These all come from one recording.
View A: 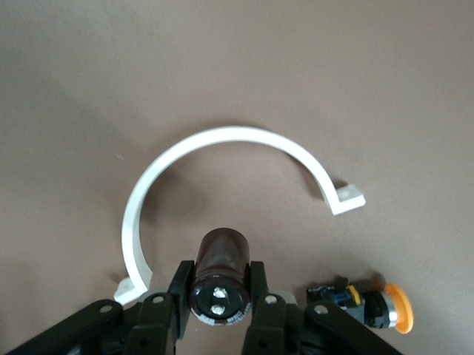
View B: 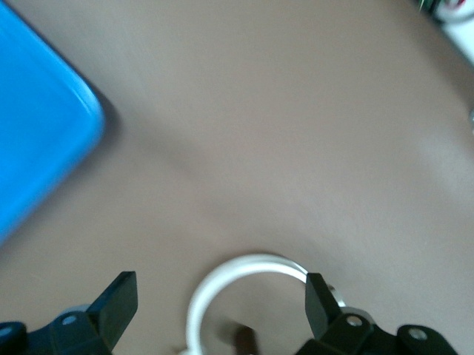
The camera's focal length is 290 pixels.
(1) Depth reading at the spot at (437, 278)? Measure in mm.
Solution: 346 mm.
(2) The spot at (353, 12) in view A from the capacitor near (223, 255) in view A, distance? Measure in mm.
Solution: 183 mm.
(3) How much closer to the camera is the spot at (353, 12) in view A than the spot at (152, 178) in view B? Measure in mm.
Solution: 108 mm.
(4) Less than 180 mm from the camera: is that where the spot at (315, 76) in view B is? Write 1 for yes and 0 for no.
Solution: 0
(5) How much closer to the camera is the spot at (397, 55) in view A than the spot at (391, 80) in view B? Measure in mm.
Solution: 105 mm.
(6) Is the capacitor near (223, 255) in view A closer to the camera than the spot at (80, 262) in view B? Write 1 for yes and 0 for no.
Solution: 1
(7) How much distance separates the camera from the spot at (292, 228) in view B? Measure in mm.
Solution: 323 mm.
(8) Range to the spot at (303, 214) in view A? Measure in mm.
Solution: 226 mm.
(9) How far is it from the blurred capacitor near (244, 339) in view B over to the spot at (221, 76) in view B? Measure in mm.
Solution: 295 mm.
